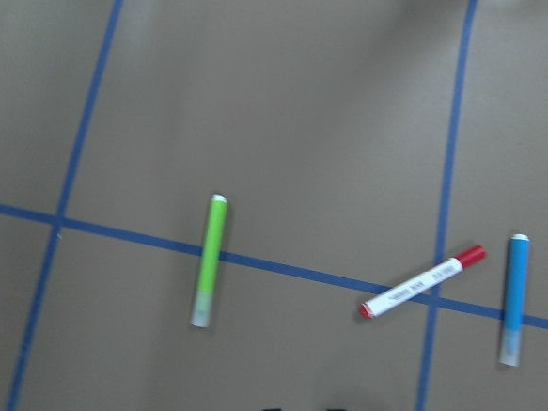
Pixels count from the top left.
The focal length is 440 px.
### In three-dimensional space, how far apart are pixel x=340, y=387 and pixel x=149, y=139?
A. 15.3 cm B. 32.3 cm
B.

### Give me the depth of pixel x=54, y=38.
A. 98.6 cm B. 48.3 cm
B.

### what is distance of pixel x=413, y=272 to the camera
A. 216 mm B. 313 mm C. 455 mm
C.

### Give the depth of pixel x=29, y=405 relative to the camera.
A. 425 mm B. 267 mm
A.

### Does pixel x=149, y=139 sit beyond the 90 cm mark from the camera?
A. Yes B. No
B.

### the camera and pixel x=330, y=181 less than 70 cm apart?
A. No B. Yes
B.

